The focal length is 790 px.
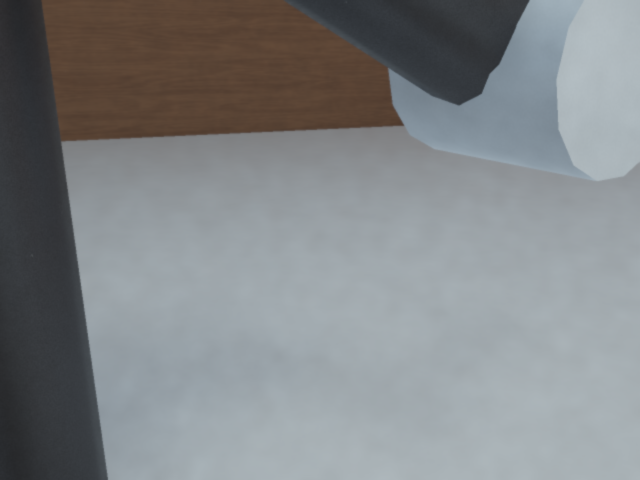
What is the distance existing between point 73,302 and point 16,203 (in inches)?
1.96

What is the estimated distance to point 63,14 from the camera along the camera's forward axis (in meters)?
2.374

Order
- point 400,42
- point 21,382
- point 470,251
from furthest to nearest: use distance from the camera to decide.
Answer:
point 470,251 → point 400,42 → point 21,382

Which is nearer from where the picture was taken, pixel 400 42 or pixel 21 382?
pixel 21 382

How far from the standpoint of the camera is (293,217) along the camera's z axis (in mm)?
1603

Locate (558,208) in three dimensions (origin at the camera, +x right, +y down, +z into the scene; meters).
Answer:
(0.523, -0.069, 1.741)

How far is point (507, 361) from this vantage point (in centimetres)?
94.8

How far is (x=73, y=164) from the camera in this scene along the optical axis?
2.097m

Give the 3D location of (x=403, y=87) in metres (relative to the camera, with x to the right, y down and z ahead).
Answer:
(0.039, -0.071, 0.372)

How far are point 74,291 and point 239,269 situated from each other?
3.131 ft

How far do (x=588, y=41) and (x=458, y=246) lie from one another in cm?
113.2

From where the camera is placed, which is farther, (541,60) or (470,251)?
(470,251)

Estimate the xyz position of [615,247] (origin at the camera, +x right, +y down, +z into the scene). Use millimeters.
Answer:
(538, 14, 1447)

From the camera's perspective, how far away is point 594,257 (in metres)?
1.382

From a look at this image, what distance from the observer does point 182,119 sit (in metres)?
2.625

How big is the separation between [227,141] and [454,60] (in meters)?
2.264

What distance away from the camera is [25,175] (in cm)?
27.9

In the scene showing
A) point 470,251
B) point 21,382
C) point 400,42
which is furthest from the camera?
point 470,251

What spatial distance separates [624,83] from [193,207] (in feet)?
4.563

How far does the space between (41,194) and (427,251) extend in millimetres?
1142

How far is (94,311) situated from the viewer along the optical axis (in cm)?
107.3

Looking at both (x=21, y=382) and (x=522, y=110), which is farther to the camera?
(x=522, y=110)

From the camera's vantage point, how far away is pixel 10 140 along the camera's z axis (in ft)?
0.895
